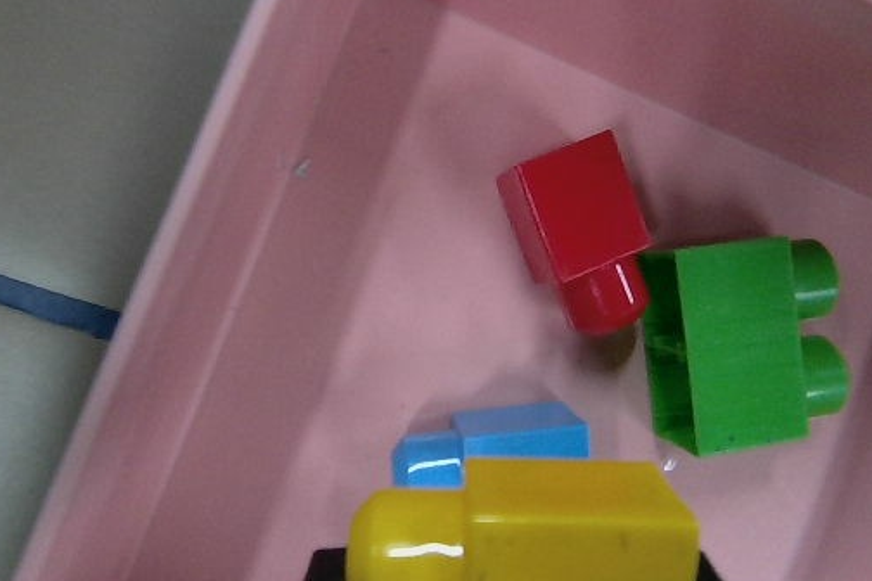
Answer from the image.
Operator: Distance of the yellow block at (530, 576) from the lens in centimetres?
Robot: about 12.6 centimeters
Operator: At what distance from the camera does the green block at (737, 344) appear in centimetres?
Robot: about 24.0 centimeters
Operator: is the green block at (737, 344) over 10 centimeters wide
Yes or no?
Robot: no
Operator: What's the z-distance of the red block at (577, 222) from the camera in centimetres?
Robot: about 23.4 centimeters
Operator: Along the viewing direction, how far away is the blue block at (495, 443) in centimetres?
Robot: about 23.5 centimeters
